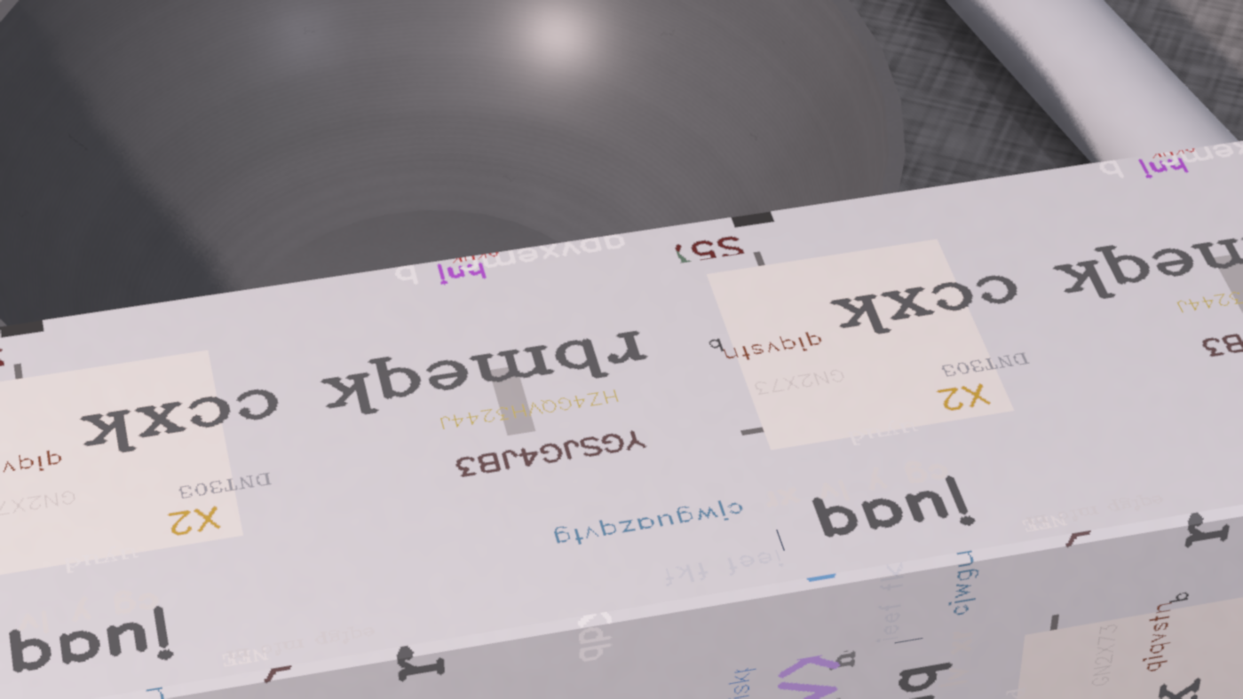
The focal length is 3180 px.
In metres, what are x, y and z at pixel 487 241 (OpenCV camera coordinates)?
(-0.027, -0.022, 0.641)

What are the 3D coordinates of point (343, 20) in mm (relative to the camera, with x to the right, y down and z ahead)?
(-57, -68, 656)

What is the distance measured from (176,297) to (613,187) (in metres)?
0.09

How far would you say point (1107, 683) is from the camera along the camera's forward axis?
32.7 centimetres

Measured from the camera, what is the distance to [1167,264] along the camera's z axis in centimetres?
33.9

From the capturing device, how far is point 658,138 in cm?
64.4

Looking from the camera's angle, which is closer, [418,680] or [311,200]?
[418,680]

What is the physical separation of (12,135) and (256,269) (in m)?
0.06

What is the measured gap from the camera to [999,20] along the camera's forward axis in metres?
0.67

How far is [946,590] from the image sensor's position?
311 millimetres

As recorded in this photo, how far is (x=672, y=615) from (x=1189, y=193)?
0.273 ft

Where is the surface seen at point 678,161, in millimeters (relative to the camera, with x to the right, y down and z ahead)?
(12, -38, 640)

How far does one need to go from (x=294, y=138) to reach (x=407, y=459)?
341mm

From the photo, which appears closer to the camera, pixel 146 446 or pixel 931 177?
pixel 146 446

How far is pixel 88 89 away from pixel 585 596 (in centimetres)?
34.7

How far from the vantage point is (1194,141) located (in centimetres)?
63.0

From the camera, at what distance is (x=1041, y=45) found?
66.1cm

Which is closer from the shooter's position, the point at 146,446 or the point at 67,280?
the point at 146,446

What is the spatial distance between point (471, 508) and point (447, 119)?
0.35 m

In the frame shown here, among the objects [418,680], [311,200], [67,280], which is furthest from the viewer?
[311,200]

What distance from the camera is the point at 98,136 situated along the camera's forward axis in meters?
0.63

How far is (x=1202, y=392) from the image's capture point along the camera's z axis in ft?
1.07

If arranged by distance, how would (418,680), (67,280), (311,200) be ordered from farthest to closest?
(311,200)
(67,280)
(418,680)
